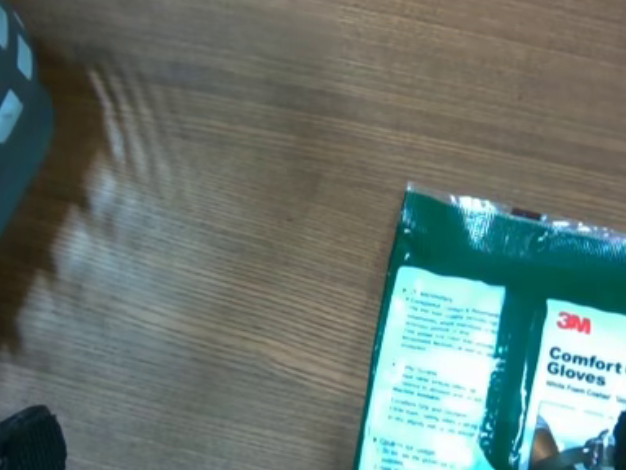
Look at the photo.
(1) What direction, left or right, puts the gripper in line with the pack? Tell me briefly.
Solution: The pack lies to the gripper's right.
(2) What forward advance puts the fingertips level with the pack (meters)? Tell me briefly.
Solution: The axial distance from the jaws to the pack is 0.113 m.
